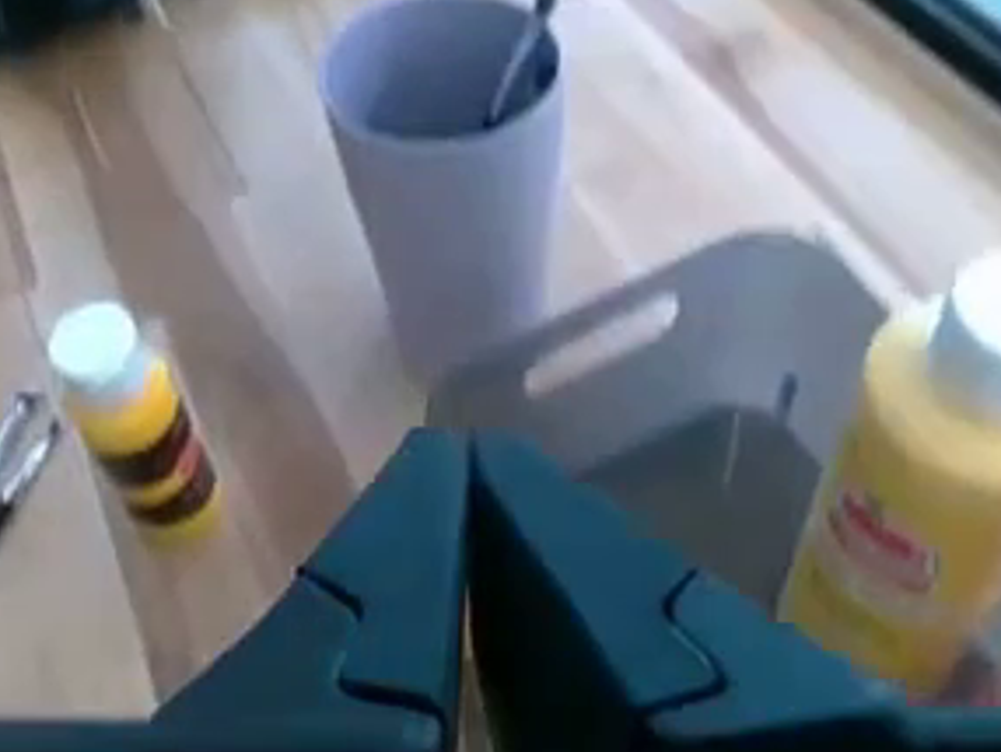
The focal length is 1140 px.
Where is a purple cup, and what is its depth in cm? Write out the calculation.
Position in the image: (453, 180)
Opposite edges: (356, 206), (561, 148)
Apparent size = sqrt((561 - 356)^2 + (206 - 148)^2) = 213 px
Actual size ≈ 6.6 cm
Depth = focal length * actual size / apparent size = 1140 * 6.6 / 213 = 35.3 cm
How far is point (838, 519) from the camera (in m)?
0.271
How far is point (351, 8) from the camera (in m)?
0.582
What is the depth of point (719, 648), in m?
0.063
